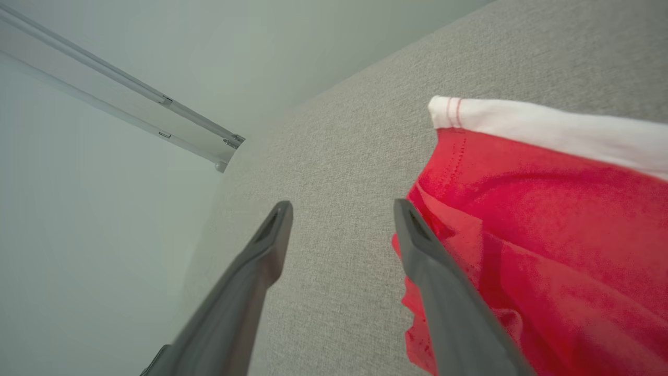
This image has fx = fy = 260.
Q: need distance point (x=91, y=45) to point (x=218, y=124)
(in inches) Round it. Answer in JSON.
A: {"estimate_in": 16}
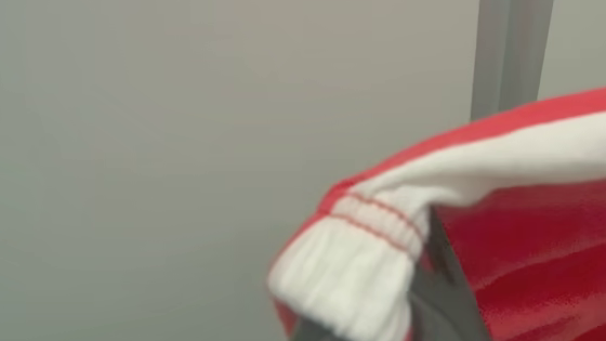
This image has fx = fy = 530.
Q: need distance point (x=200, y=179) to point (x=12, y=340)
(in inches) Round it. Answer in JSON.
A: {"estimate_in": 7}
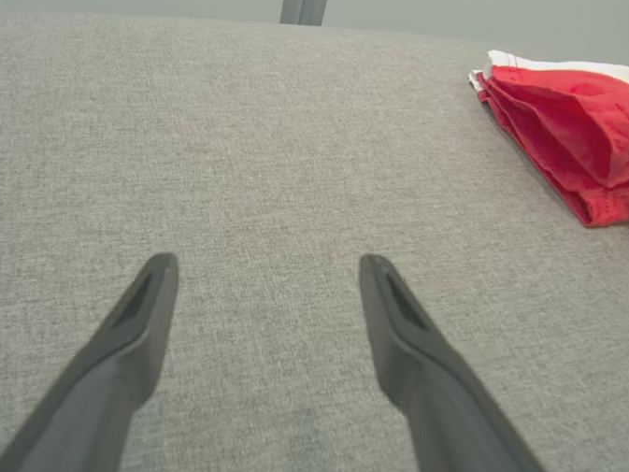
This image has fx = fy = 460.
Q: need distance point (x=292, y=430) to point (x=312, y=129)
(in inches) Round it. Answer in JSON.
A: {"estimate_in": 6}
